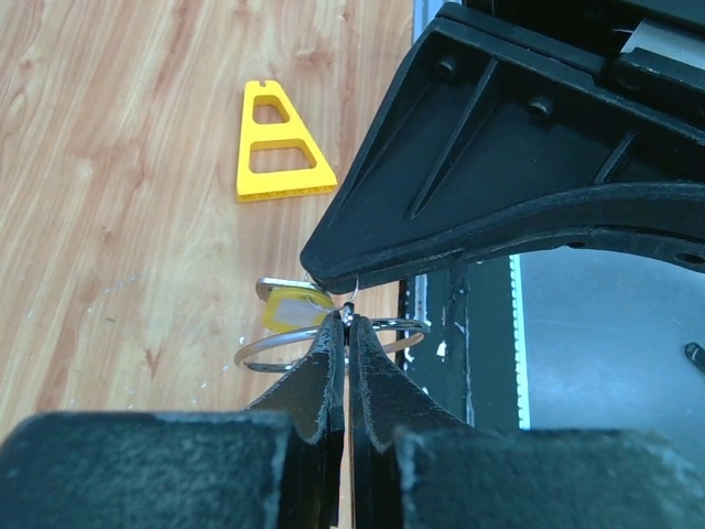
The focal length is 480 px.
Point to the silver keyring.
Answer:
(246, 355)

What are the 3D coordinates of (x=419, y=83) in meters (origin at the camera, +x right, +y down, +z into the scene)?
(0.019, -0.053, 0.138)

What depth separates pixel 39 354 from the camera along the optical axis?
34.9cm

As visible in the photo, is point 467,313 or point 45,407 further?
point 467,313

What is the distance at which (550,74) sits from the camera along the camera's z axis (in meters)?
0.116

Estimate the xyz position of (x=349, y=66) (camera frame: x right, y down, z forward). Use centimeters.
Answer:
(-0.3, -22.3, 53.9)

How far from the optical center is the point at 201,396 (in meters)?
0.373

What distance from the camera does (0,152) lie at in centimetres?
39.2

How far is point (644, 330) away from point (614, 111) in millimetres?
508

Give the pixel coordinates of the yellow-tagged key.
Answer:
[292,313]

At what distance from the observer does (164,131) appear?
1.454ft

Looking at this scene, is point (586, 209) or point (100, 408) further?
point (100, 408)

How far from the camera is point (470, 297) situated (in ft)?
1.562

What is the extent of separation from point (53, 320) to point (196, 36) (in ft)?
1.031

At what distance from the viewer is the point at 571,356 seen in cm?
48.8

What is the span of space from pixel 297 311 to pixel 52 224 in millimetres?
322

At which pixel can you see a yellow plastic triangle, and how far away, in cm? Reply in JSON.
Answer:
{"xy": [279, 143], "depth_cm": 46.6}

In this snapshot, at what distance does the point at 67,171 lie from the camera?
15.87 inches

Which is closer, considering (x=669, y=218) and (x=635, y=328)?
(x=669, y=218)

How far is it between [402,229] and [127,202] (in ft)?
1.133
